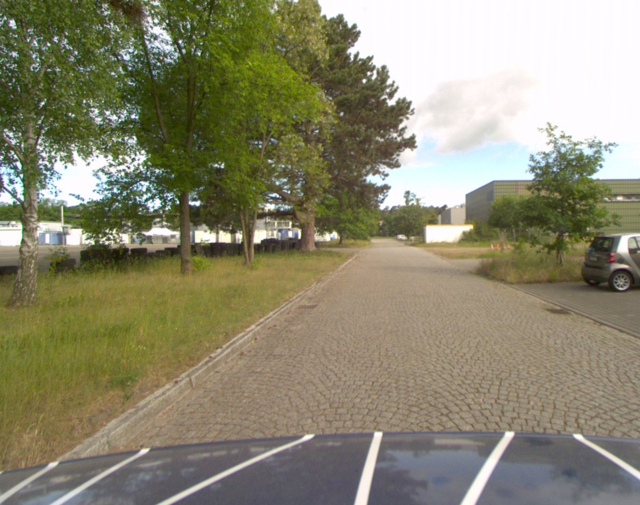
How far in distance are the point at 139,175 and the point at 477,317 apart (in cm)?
1105

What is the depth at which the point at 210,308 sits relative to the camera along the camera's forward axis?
26.5 feet

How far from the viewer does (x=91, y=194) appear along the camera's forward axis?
47.8 ft

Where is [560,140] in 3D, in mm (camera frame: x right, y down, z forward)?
(8411, -3890, 12244)

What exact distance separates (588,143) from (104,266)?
682 inches

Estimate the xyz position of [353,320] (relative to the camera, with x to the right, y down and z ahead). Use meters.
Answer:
(0.74, 1.36, 7.79)

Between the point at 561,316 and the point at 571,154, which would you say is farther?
the point at 571,154

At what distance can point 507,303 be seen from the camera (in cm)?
918

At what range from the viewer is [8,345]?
5.46 meters

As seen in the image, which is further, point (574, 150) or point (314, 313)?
point (574, 150)

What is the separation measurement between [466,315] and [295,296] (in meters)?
4.49

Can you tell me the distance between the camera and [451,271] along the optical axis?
16.8 metres

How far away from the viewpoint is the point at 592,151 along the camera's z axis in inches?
465

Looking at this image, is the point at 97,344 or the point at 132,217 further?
the point at 132,217

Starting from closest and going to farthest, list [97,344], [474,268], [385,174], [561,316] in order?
[97,344], [561,316], [474,268], [385,174]

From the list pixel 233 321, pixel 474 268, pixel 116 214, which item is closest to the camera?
pixel 233 321

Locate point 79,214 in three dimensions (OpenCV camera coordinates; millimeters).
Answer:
(-7807, -1309, 14375)

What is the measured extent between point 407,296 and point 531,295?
361 cm

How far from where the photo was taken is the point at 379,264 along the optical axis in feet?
70.1

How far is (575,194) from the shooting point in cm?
1163

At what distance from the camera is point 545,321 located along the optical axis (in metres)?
7.10

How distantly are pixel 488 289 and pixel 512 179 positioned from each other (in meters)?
57.5

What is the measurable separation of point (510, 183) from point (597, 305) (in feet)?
194
